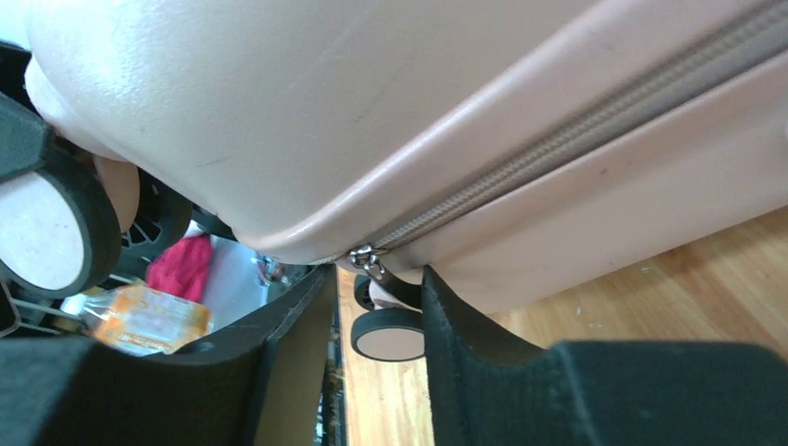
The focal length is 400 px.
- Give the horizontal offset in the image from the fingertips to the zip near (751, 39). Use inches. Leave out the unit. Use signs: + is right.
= +3.2
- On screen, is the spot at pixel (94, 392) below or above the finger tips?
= below
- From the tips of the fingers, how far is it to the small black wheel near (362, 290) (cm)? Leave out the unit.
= 1.7
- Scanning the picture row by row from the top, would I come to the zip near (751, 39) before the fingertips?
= yes
